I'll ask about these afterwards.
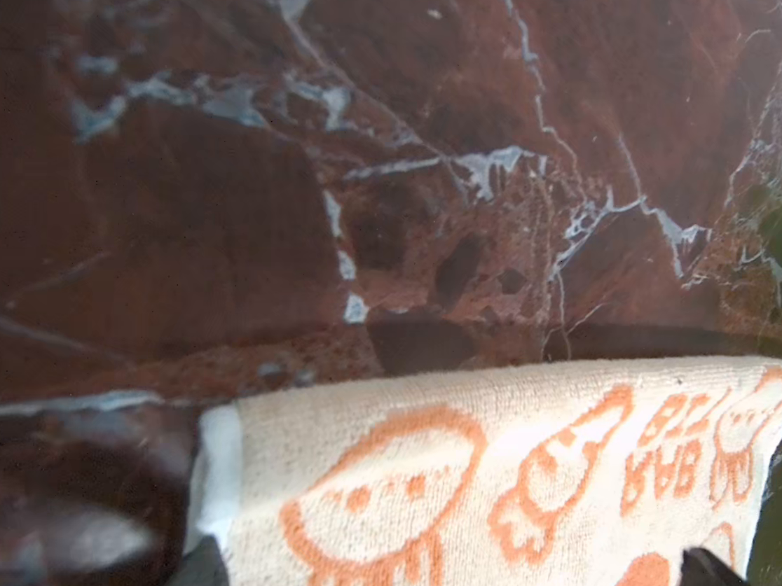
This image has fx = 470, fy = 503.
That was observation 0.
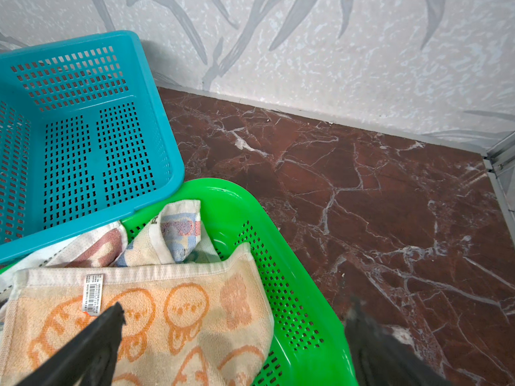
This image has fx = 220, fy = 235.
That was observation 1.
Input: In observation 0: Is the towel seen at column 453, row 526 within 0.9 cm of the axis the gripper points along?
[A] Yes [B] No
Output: [B] No
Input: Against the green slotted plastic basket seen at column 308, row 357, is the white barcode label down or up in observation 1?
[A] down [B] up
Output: [B] up
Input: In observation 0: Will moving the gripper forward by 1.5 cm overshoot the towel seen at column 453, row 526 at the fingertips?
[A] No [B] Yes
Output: [A] No
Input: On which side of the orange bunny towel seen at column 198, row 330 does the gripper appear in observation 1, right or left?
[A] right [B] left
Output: [A] right
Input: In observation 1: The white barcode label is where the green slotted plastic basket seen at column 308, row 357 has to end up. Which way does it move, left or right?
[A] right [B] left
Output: [B] left
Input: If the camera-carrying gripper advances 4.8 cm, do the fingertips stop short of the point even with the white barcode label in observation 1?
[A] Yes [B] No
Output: [A] Yes
